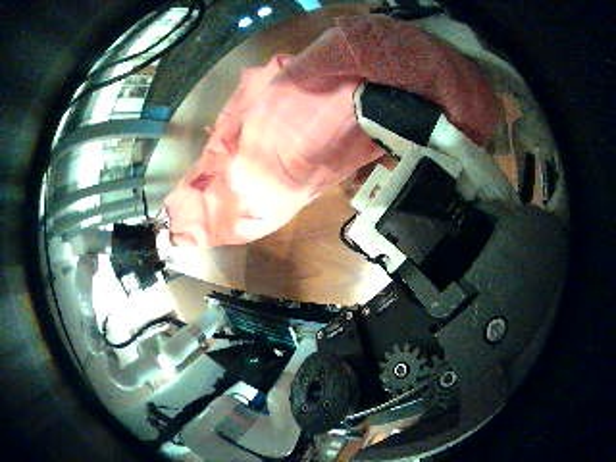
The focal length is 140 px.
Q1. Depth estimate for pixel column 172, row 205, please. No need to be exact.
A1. 368 millimeters

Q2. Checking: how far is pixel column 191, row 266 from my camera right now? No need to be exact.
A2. 426 millimeters

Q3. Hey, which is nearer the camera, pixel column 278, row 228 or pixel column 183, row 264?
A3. Pixel column 278, row 228

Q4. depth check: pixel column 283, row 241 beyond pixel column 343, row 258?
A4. Yep

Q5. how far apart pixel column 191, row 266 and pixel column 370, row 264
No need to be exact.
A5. 552 millimeters

